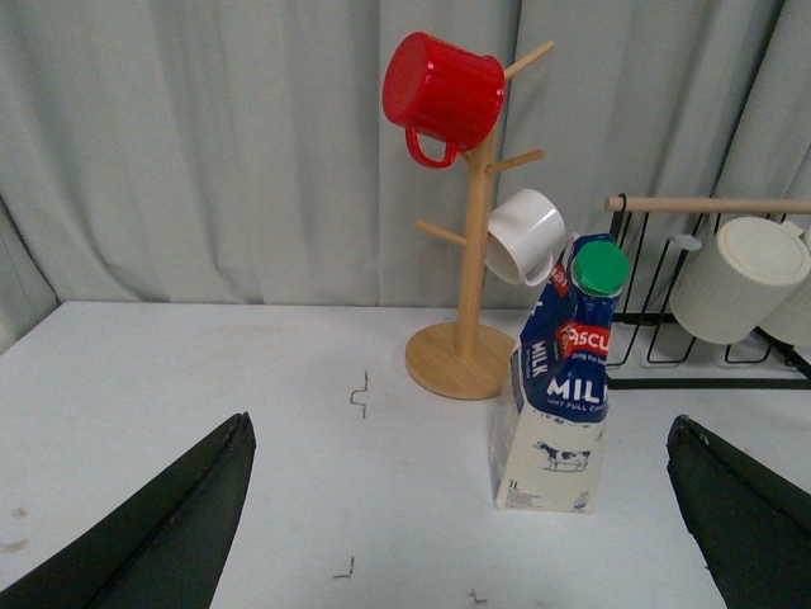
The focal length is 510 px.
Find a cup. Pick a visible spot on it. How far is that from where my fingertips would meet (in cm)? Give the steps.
Where the fingertips would meet: at (449, 419), depth ≈ 10.2 cm
Cup: at (525, 229), depth ≈ 46.4 cm
Ahead = object depth − fingertip depth = 46.4 − 10.2 = 36.2 cm
Right of the fingertips ≈ 10.1 cm
Down from the fingertips ≈ -9.8 cm
Straight-line distance = √(ahead² + right² + down²) = √(36.2² + 10.1² + (-9.8)²) = 38.8 cm
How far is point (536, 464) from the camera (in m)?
0.347
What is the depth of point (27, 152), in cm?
49.9
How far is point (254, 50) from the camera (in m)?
0.447
